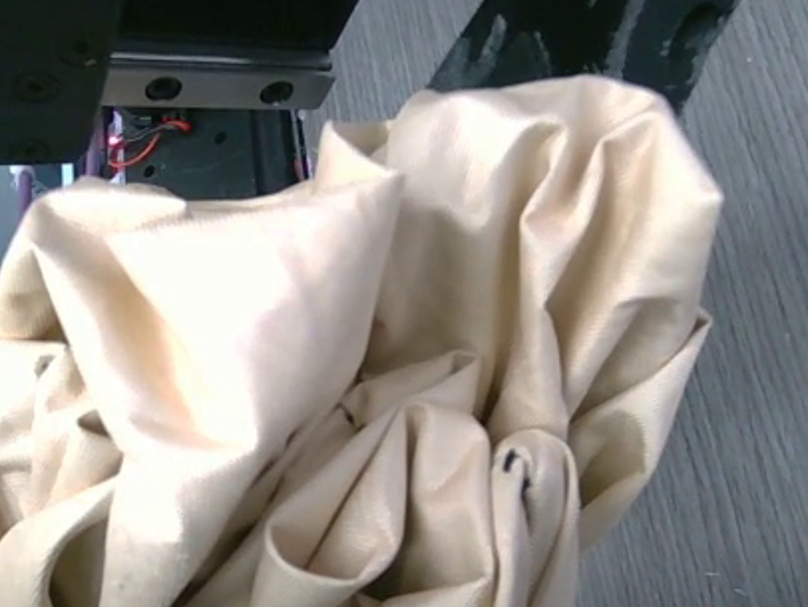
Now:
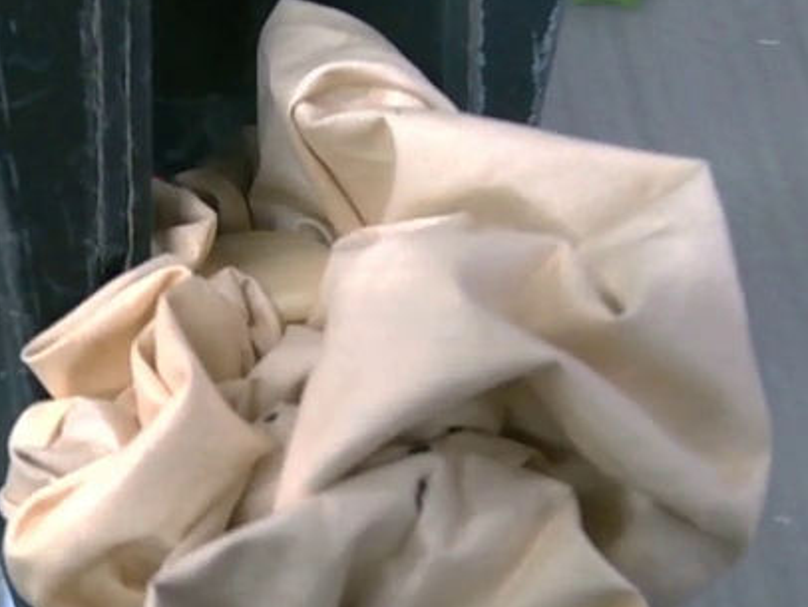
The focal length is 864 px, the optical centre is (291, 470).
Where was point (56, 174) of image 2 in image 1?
moved
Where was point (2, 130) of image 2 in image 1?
moved
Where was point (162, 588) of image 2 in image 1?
moved
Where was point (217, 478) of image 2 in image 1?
moved
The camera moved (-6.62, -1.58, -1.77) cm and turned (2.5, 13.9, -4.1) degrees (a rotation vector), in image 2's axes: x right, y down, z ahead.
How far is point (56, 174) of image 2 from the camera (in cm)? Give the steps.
Match in image 1: it moved, so can't triangulate
Depth by eye ≈ 7.2 cm
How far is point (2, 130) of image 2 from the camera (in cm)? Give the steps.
Match in image 1: it moved, so can't triangulate
Depth by eye ≈ 7.1 cm
